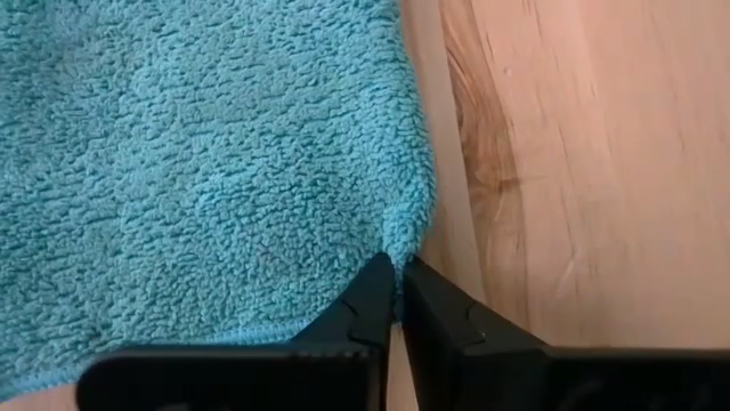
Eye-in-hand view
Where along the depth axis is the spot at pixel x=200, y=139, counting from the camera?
11.4 centimeters
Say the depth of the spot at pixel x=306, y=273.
10.8 centimeters
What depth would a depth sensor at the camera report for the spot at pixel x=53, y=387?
11.0 centimeters
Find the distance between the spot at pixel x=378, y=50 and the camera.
11.3 centimeters
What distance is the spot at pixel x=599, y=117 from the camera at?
11.6 centimeters
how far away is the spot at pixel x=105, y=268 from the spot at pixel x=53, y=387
3.8 centimeters
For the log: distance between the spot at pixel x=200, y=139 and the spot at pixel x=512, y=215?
10.0 centimeters
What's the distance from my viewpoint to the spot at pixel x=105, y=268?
11.0 centimeters
